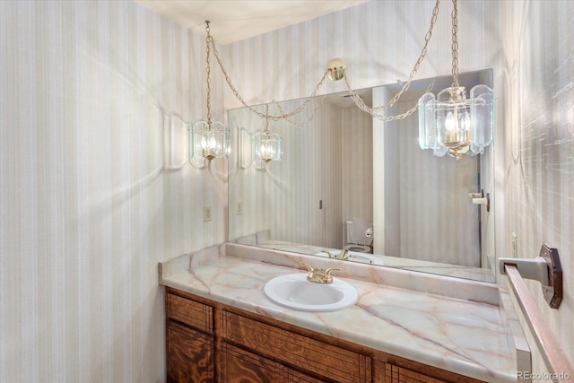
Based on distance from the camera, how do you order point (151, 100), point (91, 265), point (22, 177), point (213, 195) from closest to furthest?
point (22, 177)
point (91, 265)
point (151, 100)
point (213, 195)

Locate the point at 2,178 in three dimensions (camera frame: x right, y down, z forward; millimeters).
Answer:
(-1152, -54, 1212)

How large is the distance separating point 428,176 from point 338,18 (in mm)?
1077

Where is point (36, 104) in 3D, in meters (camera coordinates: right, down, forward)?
(-1.09, -0.38, 1.31)

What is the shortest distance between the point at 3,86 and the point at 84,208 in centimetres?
59

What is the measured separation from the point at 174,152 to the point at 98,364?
1.21 m

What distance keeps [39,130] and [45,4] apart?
57 cm

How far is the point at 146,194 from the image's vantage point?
175 cm

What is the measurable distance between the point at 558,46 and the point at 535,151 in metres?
0.27

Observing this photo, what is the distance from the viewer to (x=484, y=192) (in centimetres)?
143

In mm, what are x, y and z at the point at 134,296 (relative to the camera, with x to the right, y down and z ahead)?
(-860, 590, 1686)

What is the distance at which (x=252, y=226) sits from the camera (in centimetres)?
221

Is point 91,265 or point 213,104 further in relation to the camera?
point 213,104

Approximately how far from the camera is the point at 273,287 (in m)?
1.61

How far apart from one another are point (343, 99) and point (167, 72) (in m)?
1.09

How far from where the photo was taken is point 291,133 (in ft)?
6.64

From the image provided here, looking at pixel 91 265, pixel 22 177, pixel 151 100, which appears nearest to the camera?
pixel 22 177

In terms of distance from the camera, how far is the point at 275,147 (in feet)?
6.84

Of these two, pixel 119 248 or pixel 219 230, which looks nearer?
pixel 119 248

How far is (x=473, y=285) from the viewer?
1.41m

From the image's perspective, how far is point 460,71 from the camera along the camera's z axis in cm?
146

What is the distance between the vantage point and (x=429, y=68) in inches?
60.6

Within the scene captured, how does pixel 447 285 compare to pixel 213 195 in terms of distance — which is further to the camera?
pixel 213 195
